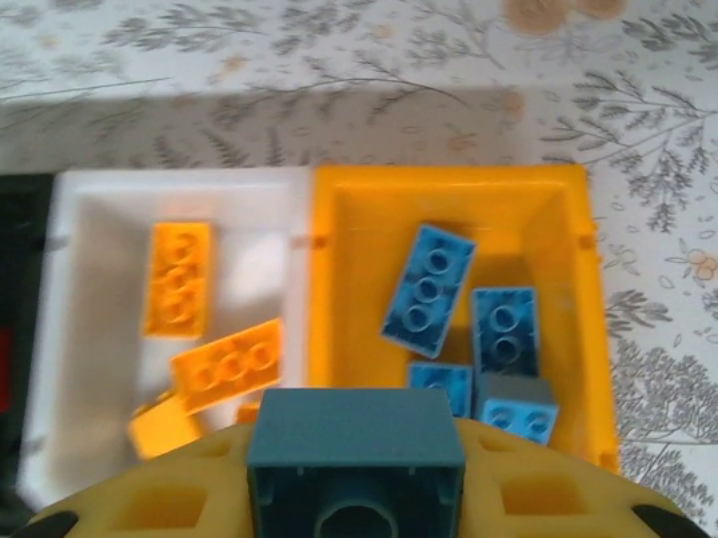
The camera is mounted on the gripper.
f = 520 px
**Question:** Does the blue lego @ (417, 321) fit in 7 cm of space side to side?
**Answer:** yes

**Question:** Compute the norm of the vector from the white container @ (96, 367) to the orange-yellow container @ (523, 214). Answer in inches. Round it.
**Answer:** 9 in

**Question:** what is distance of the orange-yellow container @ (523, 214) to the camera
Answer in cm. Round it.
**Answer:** 26 cm

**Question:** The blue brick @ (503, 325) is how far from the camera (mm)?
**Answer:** 269 mm

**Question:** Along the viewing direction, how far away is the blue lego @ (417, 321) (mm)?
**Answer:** 273 mm

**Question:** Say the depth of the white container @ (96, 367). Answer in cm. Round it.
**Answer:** 26 cm

